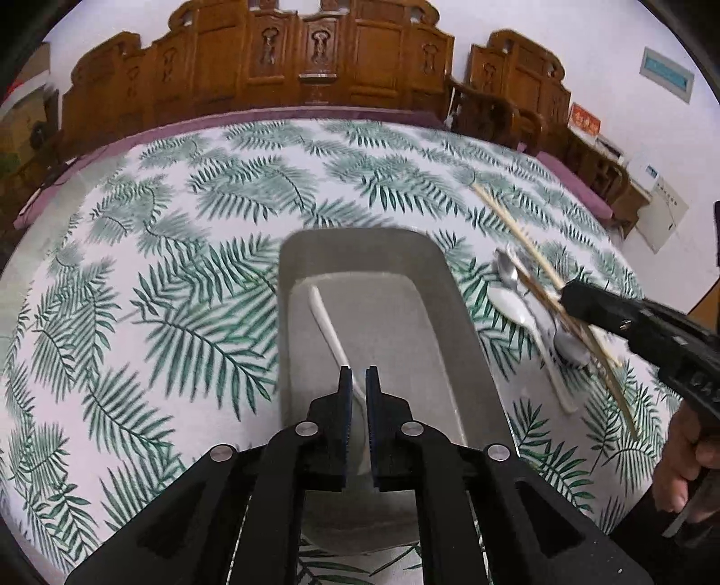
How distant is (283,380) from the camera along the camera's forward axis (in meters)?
0.18

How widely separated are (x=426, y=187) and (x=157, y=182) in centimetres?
42.9

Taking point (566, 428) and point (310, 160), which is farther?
point (310, 160)

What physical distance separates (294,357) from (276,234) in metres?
0.14

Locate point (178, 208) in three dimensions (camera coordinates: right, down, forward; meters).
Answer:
(-0.236, -0.127, 0.289)

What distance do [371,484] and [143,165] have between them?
626 mm

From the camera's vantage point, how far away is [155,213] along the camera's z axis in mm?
282

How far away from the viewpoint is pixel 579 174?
1.02m

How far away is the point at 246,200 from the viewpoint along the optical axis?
1.004 feet

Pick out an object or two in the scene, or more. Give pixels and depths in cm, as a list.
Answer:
- leaf-patterned desk (180,270): 23.3 cm
- grey tray (445,318): 20.8 cm

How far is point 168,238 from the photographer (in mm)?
256

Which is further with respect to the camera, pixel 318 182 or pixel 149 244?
pixel 318 182

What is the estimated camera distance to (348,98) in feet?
3.11

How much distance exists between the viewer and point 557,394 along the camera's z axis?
20.2 cm

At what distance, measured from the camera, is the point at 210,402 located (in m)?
0.17

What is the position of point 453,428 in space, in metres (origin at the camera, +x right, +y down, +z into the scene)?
(0.068, 0.089, 0.179)

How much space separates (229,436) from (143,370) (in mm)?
96
